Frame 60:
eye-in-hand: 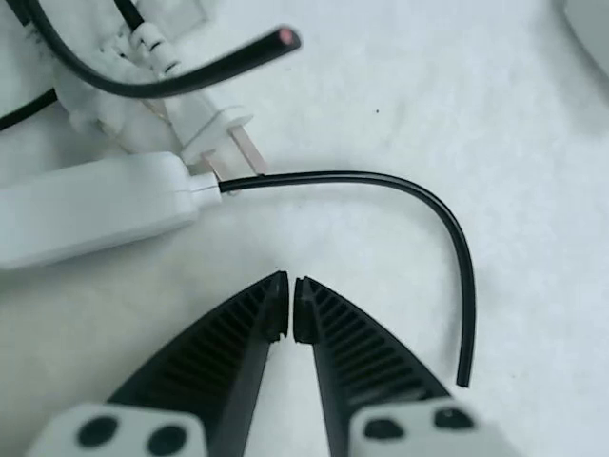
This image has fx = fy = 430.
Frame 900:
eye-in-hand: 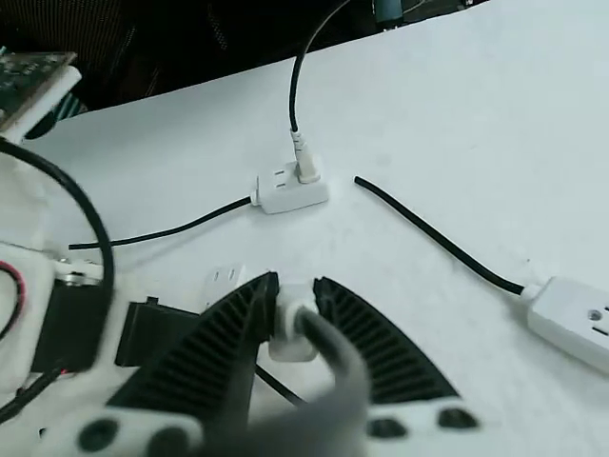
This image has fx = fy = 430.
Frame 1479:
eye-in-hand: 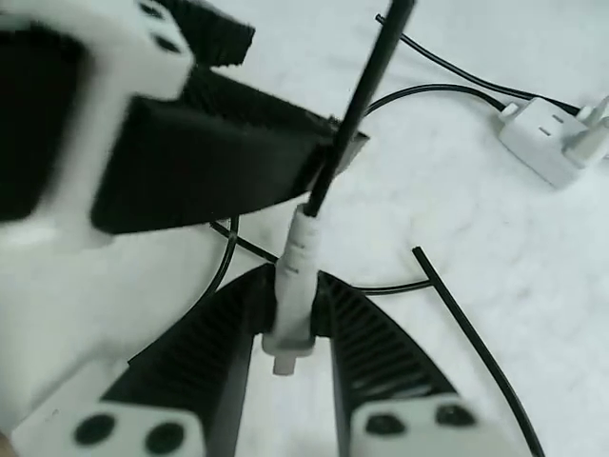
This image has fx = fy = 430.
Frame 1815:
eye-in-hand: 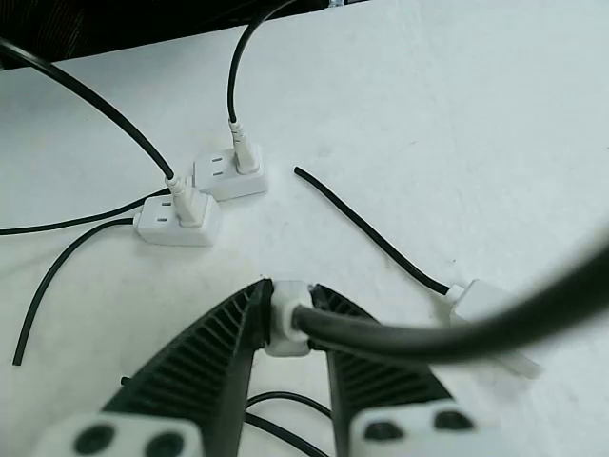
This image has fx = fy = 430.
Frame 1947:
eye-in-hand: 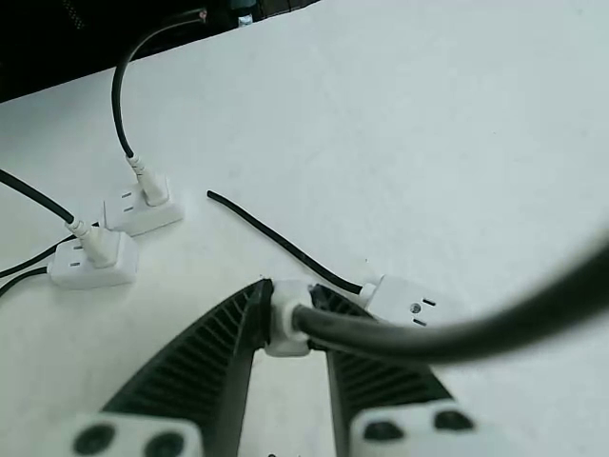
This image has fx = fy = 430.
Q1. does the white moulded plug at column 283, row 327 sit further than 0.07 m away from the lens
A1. yes

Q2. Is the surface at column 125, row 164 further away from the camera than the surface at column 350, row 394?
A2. yes

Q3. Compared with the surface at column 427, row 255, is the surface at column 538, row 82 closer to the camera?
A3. no

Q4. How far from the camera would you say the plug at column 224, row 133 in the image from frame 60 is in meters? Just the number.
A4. 0.128

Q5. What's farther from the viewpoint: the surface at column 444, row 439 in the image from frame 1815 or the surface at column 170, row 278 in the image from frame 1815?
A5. surface at column 170, row 278 in the image from frame 1815

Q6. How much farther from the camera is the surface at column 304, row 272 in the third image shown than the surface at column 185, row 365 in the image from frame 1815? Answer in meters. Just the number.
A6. 0.024

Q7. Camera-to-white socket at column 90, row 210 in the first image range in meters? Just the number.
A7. 0.119

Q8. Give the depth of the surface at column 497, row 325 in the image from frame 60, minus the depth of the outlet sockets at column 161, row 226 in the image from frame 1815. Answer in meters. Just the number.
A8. -0.136

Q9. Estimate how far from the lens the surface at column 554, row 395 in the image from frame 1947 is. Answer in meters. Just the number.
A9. 0.210

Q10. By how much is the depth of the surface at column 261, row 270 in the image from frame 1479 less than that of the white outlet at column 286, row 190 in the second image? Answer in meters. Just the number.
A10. 0.154

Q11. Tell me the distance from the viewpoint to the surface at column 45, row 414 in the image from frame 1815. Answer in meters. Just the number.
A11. 0.242

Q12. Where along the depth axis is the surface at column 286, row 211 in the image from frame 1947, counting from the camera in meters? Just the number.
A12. 0.283

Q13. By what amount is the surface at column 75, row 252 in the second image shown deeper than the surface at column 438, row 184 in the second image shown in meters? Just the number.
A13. 0.054

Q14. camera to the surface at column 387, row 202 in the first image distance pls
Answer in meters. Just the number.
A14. 0.131

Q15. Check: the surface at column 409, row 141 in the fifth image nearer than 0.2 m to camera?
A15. no

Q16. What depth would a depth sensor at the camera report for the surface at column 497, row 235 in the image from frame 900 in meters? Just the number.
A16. 0.248

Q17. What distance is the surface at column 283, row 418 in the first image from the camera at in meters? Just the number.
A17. 0.122

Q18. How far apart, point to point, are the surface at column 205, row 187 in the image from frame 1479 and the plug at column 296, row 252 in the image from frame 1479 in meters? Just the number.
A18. 0.047

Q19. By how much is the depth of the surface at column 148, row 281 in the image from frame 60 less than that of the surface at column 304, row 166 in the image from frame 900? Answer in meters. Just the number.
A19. 0.153

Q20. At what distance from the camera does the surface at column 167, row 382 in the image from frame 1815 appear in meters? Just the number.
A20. 0.089

